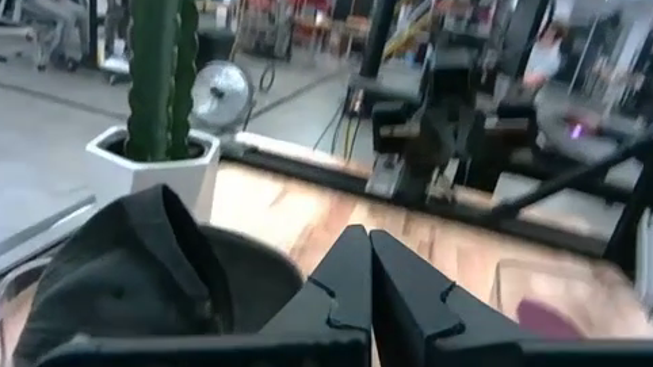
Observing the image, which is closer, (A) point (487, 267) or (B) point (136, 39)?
(B) point (136, 39)

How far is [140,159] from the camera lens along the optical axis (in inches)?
17.97

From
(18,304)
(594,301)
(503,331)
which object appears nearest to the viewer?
(503,331)

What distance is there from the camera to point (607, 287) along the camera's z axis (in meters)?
0.516

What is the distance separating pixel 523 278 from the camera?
0.515 metres

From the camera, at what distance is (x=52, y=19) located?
4044 mm

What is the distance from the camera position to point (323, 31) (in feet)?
13.668

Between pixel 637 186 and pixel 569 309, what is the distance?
0.874ft

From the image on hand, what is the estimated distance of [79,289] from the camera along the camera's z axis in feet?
0.980

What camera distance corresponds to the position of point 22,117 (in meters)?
2.581

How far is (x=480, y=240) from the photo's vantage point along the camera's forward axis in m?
0.574

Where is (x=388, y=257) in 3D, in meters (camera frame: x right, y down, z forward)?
(0.012, 0.015, 0.088)

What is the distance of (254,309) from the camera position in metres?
0.354

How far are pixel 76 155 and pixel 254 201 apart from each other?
2.071 metres

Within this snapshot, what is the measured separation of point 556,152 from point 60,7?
4.573 meters

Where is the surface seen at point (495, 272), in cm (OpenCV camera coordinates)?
(19.9, 10.5, 51.7)

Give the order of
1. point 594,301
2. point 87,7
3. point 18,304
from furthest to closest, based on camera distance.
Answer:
1. point 87,7
2. point 594,301
3. point 18,304

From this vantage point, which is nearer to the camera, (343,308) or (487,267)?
(343,308)

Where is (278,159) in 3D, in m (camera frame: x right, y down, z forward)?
(-0.077, -0.040, 0.708)

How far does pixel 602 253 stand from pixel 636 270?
0.043 m

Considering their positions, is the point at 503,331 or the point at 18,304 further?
the point at 18,304

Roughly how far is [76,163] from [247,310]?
2.215m

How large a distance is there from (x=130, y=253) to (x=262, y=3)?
170.04 inches
